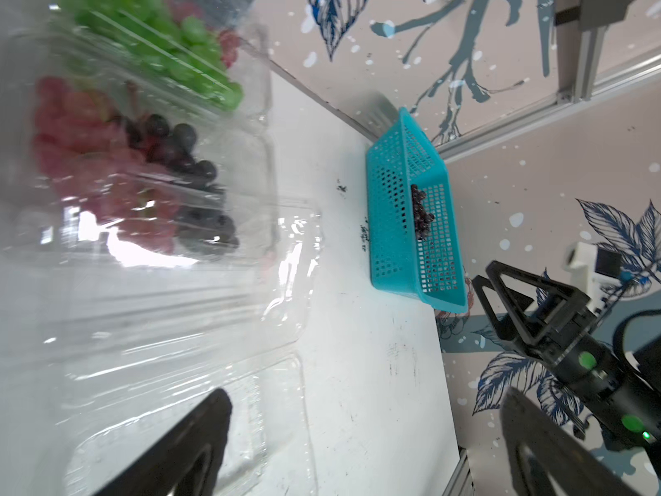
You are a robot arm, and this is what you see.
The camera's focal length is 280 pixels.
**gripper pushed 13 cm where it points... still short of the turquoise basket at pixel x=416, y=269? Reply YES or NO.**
YES

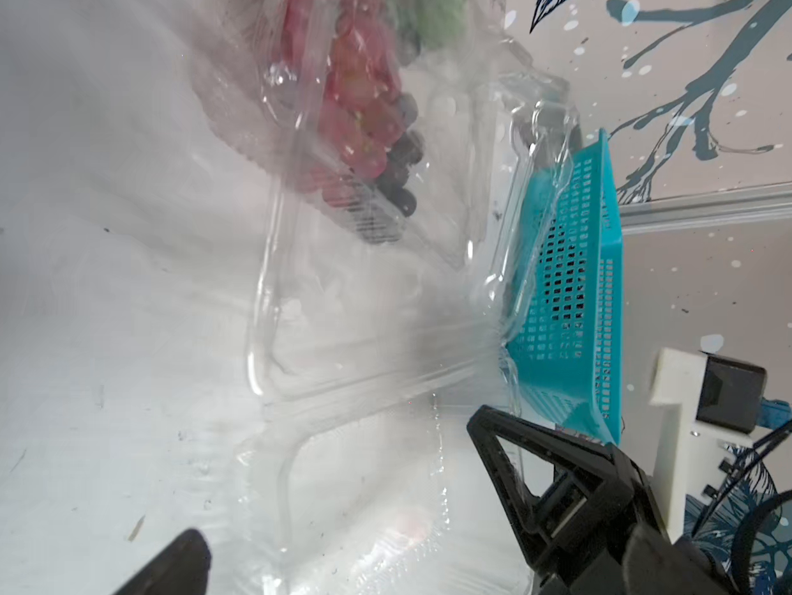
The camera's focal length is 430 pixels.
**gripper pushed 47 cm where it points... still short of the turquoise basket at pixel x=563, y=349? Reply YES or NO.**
NO

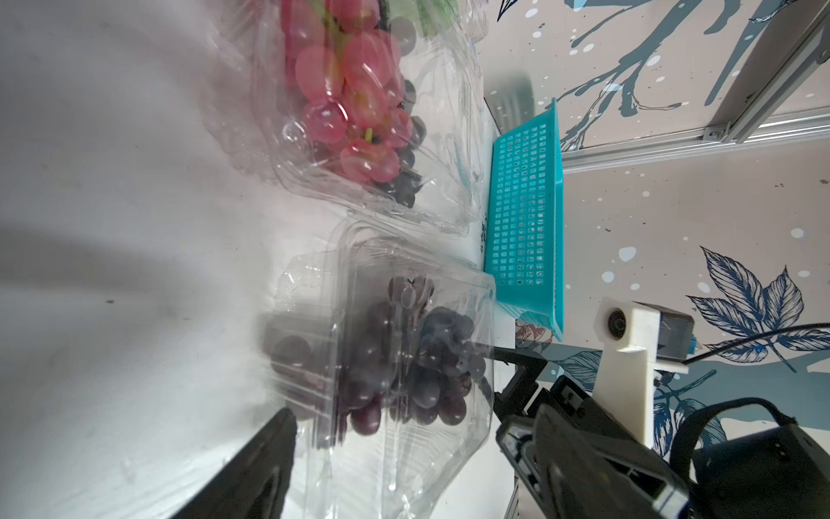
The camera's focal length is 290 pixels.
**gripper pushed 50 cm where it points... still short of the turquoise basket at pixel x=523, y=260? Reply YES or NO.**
NO

